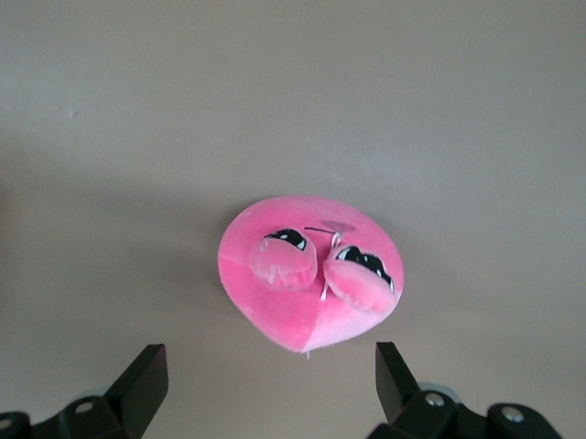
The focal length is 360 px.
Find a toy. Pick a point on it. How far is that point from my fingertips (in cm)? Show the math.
Where the fingertips would meet: pixel (271, 349), depth ~ 16.4 cm
Toy: pixel (307, 275), depth ~ 24.5 cm
Forward = object depth - fingertip depth = 24.5 - 16.4 = 8.1 cm
Right of the fingertips ~ 1.9 cm
Down from the fingertips ~ -2.2 cm
Distance = sqrt(forward**2 + right**2 + down**2) = sqrt(8.1**2 + 1.9**2 + (-2.2)**2) = 8.6 cm
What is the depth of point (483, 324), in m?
0.43
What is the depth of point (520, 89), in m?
0.40
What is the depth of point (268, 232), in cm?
29.4
